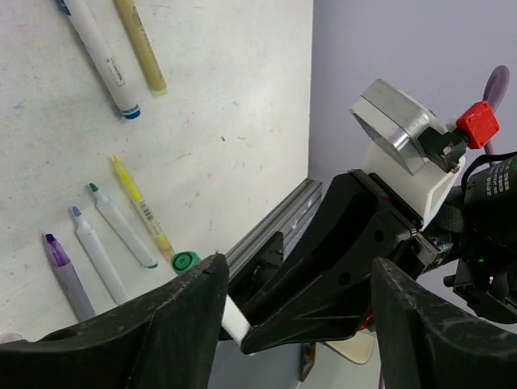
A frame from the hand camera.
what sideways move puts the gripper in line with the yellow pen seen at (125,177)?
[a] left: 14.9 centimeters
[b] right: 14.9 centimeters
[a] left: 14.9 centimeters

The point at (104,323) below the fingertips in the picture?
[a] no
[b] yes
[b] yes

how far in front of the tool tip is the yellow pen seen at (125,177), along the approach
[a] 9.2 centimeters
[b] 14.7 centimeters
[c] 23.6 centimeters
[b] 14.7 centimeters

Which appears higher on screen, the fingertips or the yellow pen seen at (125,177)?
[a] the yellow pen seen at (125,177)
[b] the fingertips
[a] the yellow pen seen at (125,177)

